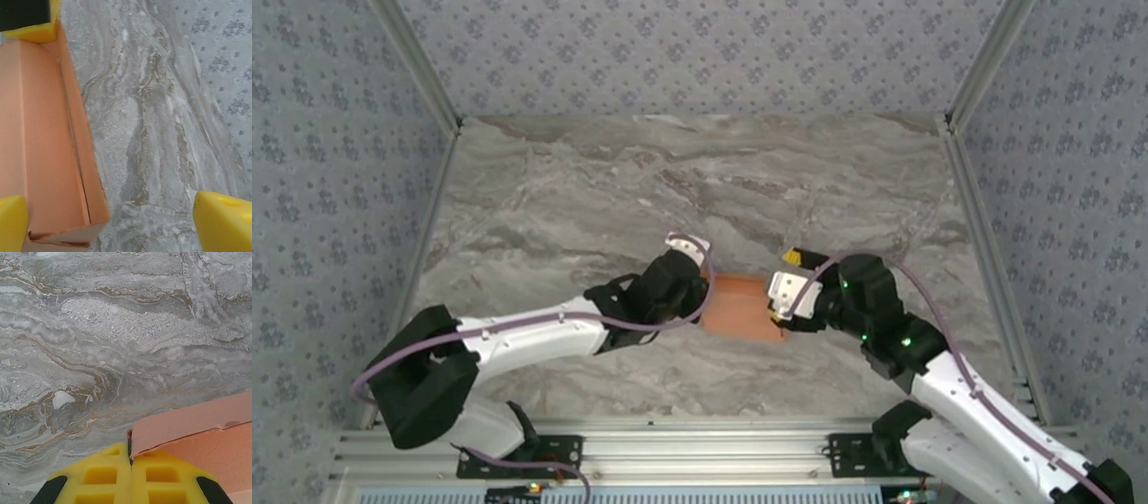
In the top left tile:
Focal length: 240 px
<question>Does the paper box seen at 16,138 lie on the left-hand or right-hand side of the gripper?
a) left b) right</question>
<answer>a</answer>
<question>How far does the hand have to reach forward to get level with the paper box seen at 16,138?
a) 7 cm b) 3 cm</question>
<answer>b</answer>
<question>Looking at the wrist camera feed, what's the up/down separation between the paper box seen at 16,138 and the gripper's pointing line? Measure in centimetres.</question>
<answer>1 cm up</answer>
